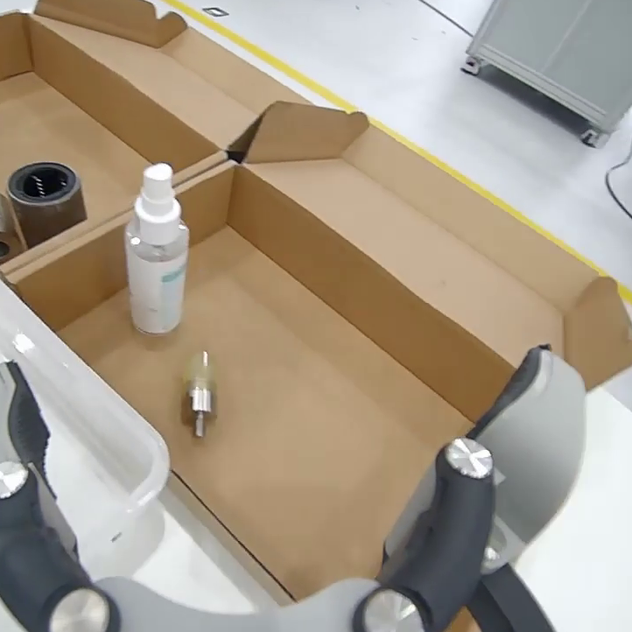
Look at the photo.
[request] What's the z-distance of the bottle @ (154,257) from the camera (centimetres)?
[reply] 25.7 cm
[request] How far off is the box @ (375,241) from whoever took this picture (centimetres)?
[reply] 35.0 cm
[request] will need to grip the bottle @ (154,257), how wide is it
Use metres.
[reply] 0.038 m
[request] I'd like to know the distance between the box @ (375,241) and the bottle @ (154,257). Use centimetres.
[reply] 19.1 cm
